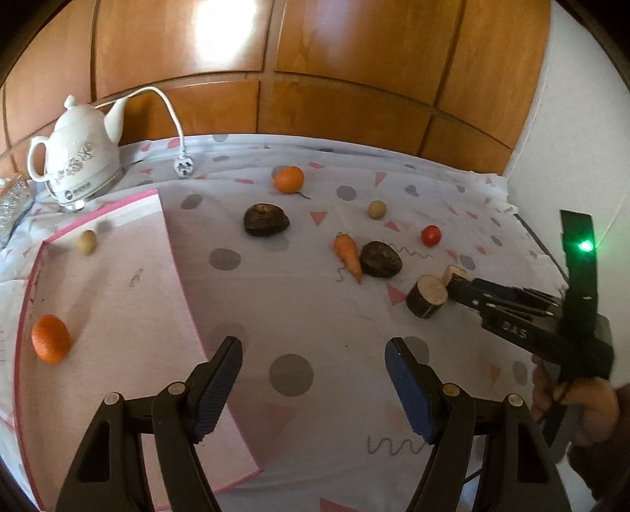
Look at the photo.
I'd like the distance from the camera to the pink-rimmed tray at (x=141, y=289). I'd estimate 17 centimetres.
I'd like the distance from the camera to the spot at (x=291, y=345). I'd estimate 17 centimetres.
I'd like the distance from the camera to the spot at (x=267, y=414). I'd estimate 13 centimetres.
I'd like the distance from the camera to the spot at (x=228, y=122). I'd estimate 39 centimetres.
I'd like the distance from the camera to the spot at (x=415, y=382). I'd estimate 8 centimetres.
